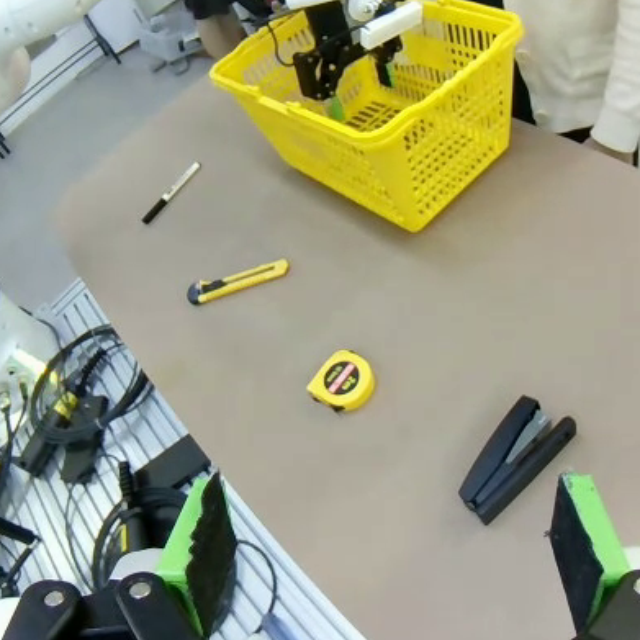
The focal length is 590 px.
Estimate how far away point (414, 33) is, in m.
0.748
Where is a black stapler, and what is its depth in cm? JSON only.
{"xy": [527, 437], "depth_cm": 51.4}
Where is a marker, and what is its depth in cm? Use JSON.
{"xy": [179, 184], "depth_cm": 92.8}
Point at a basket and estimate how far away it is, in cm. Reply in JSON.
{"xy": [408, 143], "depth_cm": 58.7}
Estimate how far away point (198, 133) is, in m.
1.014
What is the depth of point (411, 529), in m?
0.517
